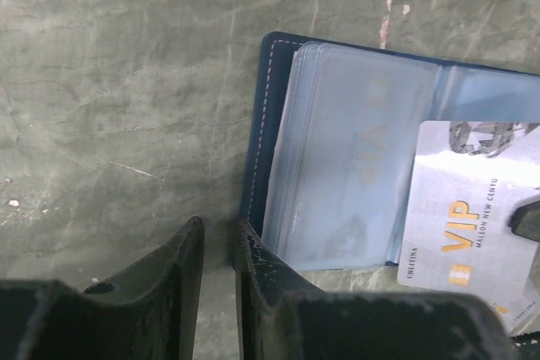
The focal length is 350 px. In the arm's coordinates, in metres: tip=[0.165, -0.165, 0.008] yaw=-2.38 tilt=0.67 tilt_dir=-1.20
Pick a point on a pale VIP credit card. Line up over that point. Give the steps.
Pale VIP credit card: at (486, 164)
Going straight down, the gripper lands at: (215, 219)
Error right in the picture ≈ 0.109 m
Error up in the picture ≈ 0.026 m
Picture right, in the arm's axes = (cos(yaw), sin(yaw)) = (cos(-2.38), sin(-2.38)) = (-0.724, -0.690)
Picture up, in the arm's axes = (-sin(yaw), cos(yaw)) = (0.690, -0.724)
Move = error right * picture right + error up * picture up = 0.109 * (-0.724, -0.690) + 0.026 * (0.690, -0.724) = (-0.061, -0.094) m
Goal = tip + move = (0.165, -0.165) + (-0.061, -0.094) = (0.104, -0.259) m
Distance to move = sqrt((-0.061)^2 + (-0.094)^2) = 0.112 m
Lined up to begin with (within 0.02 m)? 0.112 >= 0.02, so no
